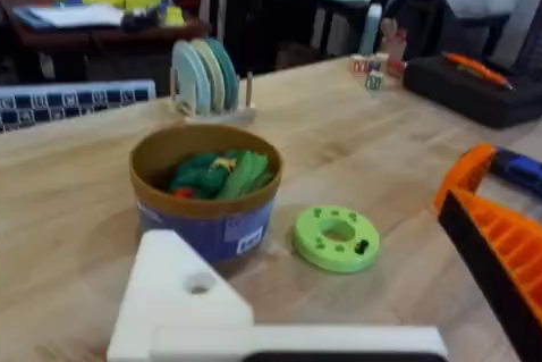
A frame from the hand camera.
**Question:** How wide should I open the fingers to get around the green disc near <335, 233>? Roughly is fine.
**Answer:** about 0.08 m

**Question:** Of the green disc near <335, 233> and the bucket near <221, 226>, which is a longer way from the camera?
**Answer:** the green disc

